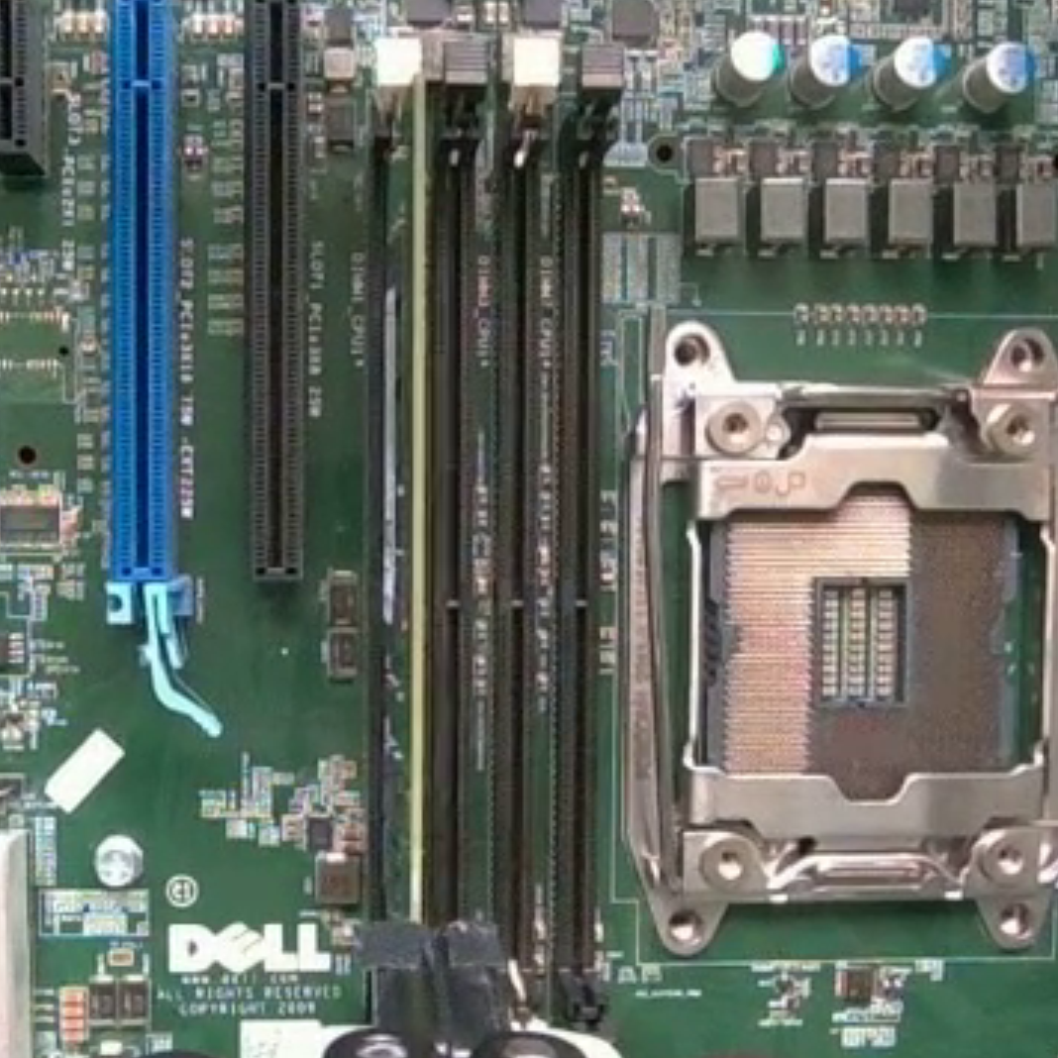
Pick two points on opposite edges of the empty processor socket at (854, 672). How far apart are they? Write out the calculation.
Actual size ~ 8.3 cm
Endpoints: (849, 387), (859, 898)
Size in pixels = sqrt((859 - 849)**2 + (898 - 387)**2) = 511 px
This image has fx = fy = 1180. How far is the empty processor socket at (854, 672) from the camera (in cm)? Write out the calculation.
Depth = focal length * actual size / size in pixels = 1180 * 8.3 / 511 = 19.2 cm
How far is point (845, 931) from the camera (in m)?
0.194
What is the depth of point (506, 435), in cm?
18.7
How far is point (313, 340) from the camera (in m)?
0.188
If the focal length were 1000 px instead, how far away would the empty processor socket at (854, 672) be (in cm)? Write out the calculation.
Depth = focal length * actual size / size in pixels = 1000 * 8.3 / 511 = 16.2 cm
